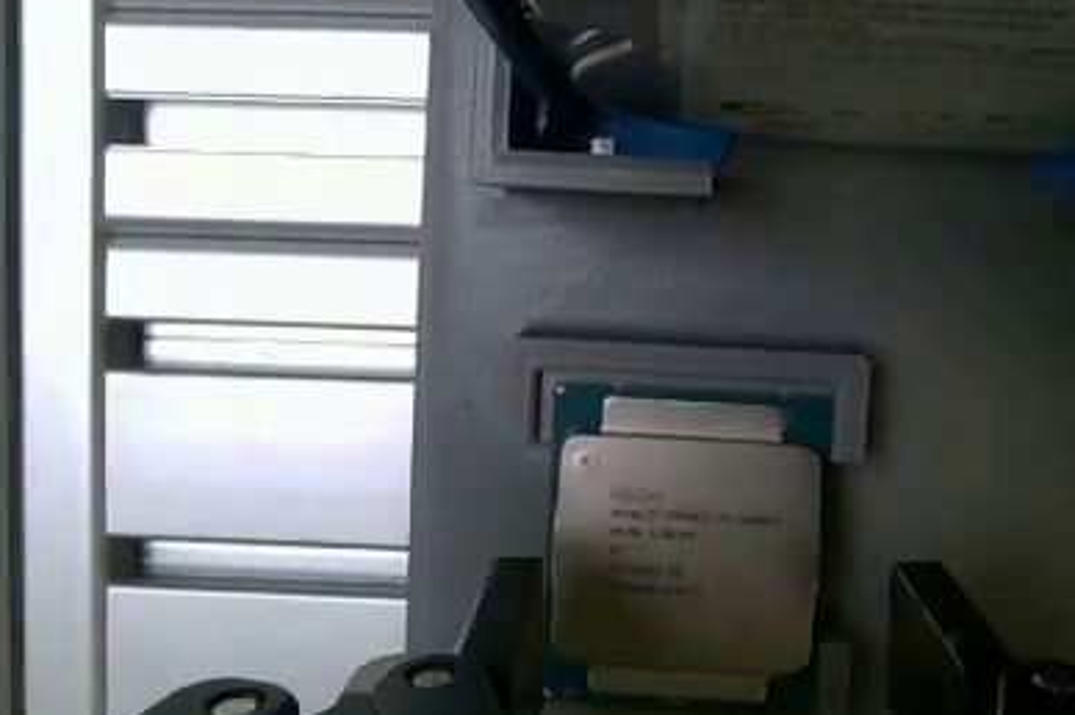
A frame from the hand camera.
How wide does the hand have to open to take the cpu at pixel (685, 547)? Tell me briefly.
43 millimeters or so.
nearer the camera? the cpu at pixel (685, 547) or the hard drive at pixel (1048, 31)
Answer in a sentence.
The hard drive is the nearer one.
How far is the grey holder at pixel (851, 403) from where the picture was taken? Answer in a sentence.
Its depth is about 174 millimeters.
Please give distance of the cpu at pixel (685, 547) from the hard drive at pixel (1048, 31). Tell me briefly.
Somewhere around 110 millimeters.
